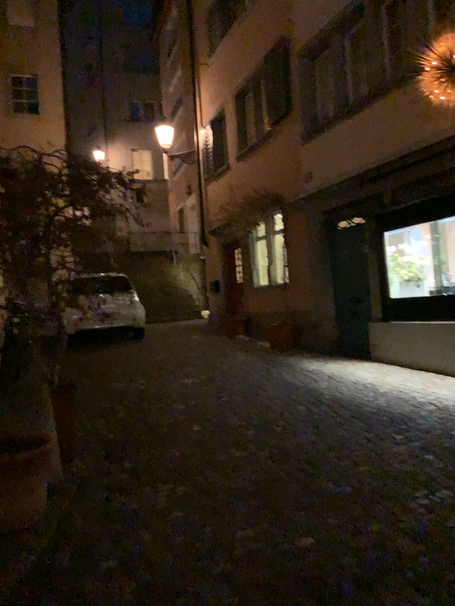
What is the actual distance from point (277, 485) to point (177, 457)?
38.3 inches

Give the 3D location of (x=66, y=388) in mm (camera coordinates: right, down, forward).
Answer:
(-1215, 698, 3822)

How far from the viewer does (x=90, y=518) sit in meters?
2.92

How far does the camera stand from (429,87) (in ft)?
14.9

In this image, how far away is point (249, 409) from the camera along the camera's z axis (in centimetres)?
498

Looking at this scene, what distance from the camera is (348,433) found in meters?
4.10

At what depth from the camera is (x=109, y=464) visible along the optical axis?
12.5ft

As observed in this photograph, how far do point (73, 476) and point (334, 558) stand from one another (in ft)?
6.49

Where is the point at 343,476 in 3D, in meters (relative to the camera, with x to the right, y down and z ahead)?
(0.77, 1.17, 3.29)

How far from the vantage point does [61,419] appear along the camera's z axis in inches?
147

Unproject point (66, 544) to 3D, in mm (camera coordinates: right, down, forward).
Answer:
(-836, 1296, 2629)

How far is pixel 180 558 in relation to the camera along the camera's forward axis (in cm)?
247

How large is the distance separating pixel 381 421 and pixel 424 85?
305 cm

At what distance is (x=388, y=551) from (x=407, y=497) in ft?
1.90

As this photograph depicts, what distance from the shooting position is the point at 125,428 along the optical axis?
4723mm

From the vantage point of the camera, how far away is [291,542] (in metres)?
2.51
